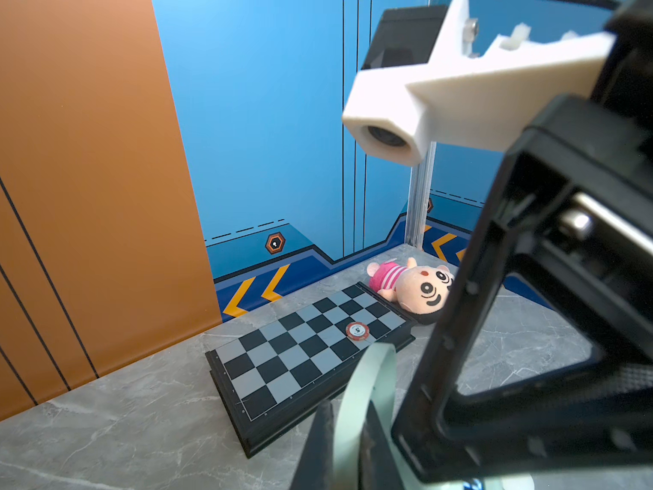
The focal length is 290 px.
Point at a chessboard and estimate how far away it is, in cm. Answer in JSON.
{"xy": [286, 366], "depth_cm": 42.5}
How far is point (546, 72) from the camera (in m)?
0.08
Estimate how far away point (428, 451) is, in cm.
7.5
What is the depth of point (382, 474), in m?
0.06
